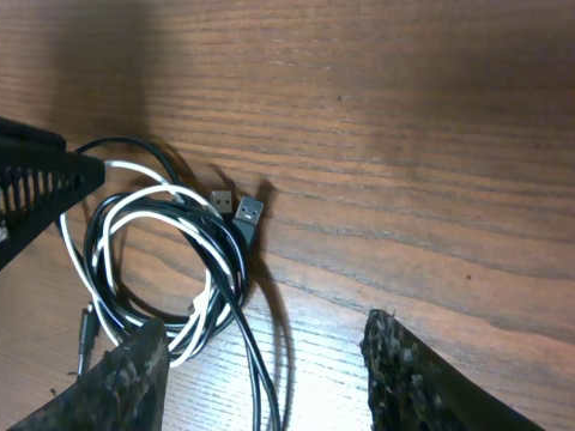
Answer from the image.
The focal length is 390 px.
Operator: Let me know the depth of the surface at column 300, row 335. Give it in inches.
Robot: 8.4 in.
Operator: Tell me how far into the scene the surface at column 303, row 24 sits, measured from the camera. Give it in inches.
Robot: 8.3 in.
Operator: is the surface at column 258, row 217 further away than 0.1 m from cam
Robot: Yes.
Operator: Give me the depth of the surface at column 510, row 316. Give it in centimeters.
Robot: 18.5 cm.
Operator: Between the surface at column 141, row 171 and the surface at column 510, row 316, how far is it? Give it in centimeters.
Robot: 21.0 cm.
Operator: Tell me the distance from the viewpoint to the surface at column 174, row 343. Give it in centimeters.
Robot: 21.8 cm.
